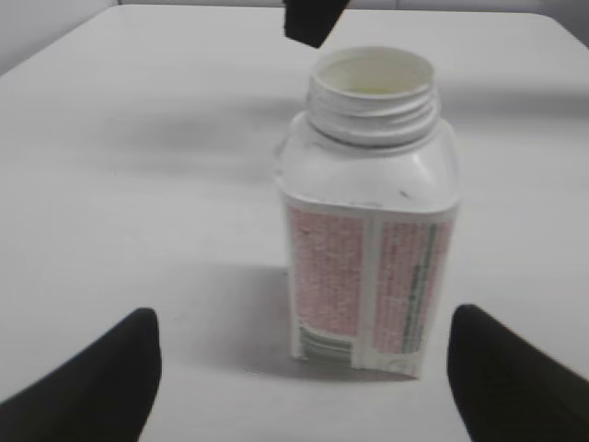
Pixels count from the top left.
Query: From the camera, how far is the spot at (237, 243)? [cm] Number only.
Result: 24.6
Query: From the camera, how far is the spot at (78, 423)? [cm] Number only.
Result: 7.9
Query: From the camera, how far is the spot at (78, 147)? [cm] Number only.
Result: 32.6
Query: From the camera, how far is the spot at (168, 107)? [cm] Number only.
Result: 37.4
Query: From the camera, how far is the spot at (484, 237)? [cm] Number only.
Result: 24.8
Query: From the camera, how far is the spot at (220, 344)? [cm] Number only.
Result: 19.6
